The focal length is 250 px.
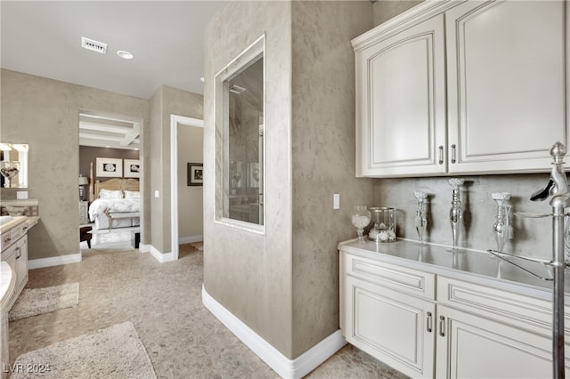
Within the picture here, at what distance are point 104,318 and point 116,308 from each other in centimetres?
20

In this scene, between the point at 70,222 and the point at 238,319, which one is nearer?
the point at 238,319

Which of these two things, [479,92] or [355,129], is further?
[355,129]

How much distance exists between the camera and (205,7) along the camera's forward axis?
7.93ft

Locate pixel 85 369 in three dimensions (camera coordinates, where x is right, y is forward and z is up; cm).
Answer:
(-137, 175, -125)

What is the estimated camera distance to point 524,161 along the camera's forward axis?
52.7 inches

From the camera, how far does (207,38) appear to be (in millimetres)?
2701

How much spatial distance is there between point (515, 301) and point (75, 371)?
2672mm

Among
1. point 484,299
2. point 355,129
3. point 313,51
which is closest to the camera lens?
point 484,299

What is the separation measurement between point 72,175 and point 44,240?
1.08m

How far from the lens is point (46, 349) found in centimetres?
196

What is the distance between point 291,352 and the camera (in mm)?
1650

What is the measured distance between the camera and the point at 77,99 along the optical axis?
4156mm

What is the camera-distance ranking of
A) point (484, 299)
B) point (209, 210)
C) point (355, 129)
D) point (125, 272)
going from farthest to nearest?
point (125, 272)
point (209, 210)
point (355, 129)
point (484, 299)

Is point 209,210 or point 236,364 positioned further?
point 209,210

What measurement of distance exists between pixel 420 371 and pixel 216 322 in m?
1.69

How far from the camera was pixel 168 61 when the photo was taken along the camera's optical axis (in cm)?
343

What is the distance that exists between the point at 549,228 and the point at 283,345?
1776 mm

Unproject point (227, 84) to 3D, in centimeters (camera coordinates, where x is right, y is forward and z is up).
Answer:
(-57, 253, 105)

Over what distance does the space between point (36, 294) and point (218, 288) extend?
2269 mm

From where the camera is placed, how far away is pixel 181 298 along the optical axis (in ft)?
9.45

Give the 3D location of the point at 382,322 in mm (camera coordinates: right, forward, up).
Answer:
(649, 1687, -886)

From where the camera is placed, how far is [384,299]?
1.68 meters
